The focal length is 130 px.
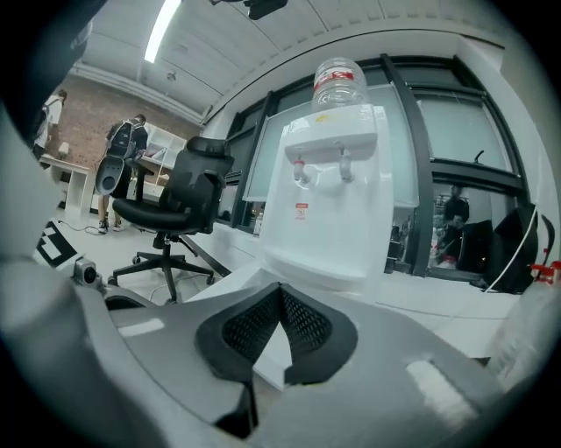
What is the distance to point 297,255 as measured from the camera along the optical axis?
11.58 inches

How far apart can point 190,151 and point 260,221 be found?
85.5 cm

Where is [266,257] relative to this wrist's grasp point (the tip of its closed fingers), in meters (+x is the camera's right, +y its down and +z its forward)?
(-0.031, 0.044, 0.215)

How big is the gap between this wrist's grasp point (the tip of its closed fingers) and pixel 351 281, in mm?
164

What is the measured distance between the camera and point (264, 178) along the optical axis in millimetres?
1391

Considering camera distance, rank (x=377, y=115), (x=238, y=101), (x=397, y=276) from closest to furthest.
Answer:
(x=377, y=115) < (x=397, y=276) < (x=238, y=101)

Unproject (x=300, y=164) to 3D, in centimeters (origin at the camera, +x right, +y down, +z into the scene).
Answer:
(4.4, -12.6, 29.3)

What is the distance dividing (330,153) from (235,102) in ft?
8.685

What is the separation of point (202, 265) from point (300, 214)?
1.193 m

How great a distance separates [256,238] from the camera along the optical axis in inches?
41.28

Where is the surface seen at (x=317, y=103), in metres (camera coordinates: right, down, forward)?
(0.131, -0.415, 0.379)

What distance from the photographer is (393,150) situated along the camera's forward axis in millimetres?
698

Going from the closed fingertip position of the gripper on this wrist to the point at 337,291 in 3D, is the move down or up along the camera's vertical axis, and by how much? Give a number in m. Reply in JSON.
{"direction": "down", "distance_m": 0.079}

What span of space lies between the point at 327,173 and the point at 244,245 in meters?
0.773

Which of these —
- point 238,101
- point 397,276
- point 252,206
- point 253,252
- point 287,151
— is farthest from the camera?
point 238,101

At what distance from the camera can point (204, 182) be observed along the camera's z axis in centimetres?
90.7

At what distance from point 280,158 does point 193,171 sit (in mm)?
896

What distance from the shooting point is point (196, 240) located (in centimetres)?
142.4

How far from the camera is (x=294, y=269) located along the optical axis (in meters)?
0.256

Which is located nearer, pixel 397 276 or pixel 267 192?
pixel 397 276

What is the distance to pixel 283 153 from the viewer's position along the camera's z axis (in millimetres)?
355

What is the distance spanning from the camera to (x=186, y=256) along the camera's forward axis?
3.692 feet

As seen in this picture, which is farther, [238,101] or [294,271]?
[238,101]

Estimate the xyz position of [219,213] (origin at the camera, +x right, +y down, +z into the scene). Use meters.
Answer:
(-0.983, -0.080, 2.002)

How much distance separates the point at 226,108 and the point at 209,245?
243.0cm

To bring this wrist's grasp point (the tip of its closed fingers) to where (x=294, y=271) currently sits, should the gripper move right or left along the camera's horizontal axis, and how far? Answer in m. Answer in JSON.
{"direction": "right", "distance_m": 0.033}

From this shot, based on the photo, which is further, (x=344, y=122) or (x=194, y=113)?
(x=194, y=113)
